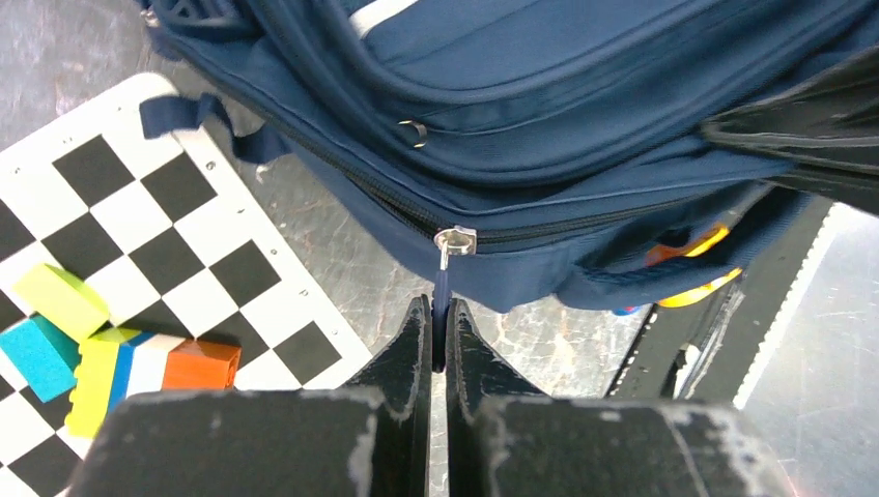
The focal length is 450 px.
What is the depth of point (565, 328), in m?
0.373
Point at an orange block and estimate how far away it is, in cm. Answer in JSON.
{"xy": [202, 362], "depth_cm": 29.0}
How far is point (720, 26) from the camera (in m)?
0.168
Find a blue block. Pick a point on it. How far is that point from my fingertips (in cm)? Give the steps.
Where the fingertips would meet: pixel (441, 306), depth ≈ 14.9 cm
Blue block: pixel (40, 351), depth ≈ 27.9 cm
Forward = object depth − fingertip depth = 27.9 − 14.9 = 13.0 cm
Right of the fingertips ≈ -25.3 cm
Down from the fingertips ≈ 4.5 cm
Distance = √(forward² + right² + down²) = √(13.0² + (-25.3)² + 4.5²) = 28.8 cm
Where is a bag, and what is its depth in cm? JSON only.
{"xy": [492, 118], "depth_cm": 17.1}
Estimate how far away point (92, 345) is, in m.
0.279
